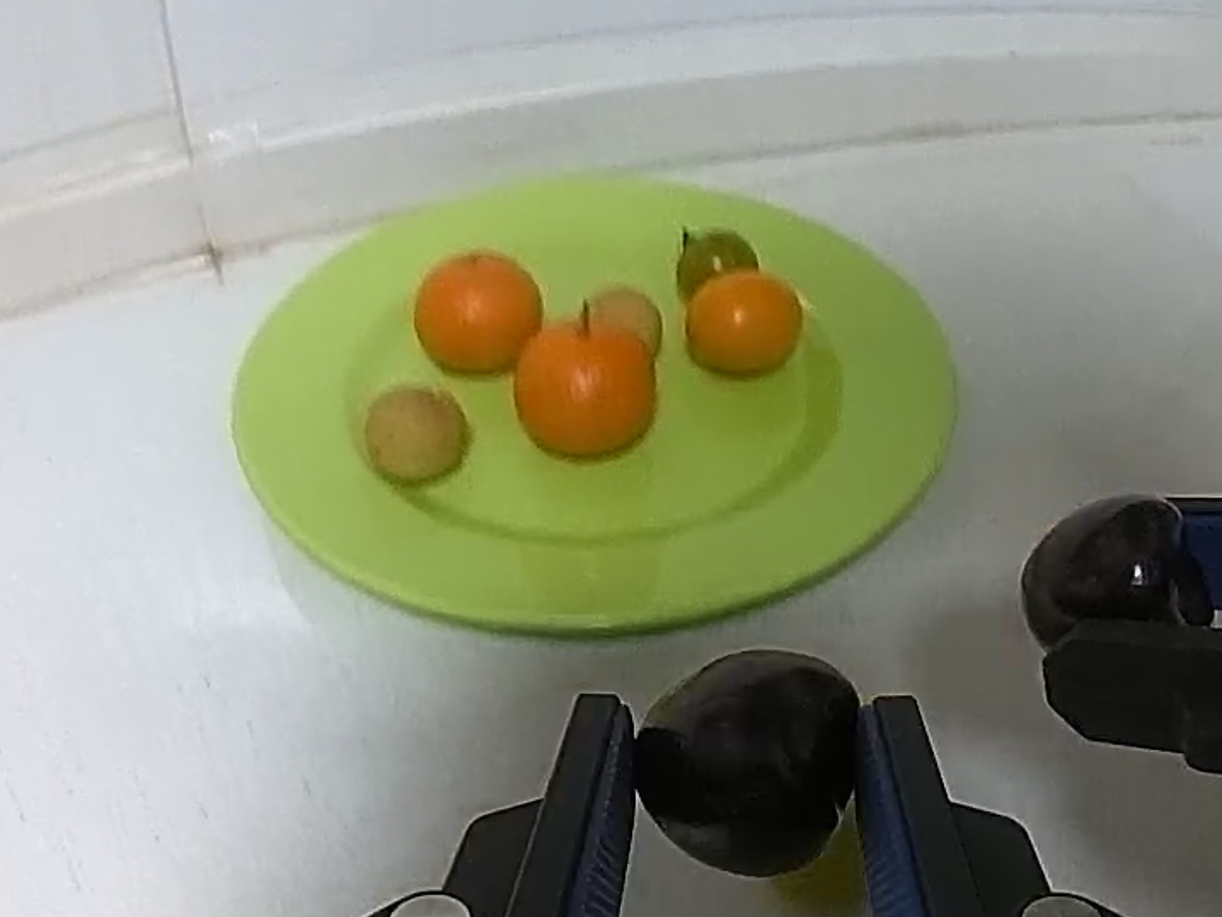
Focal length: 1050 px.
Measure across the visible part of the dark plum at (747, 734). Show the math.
Physical span ~ 2.7 cm
Edges: (747, 650), (747, 876)
Span in the image = 876 - 650 = 226 px
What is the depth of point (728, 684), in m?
0.119
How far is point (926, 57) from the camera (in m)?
0.475
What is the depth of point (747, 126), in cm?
45.9
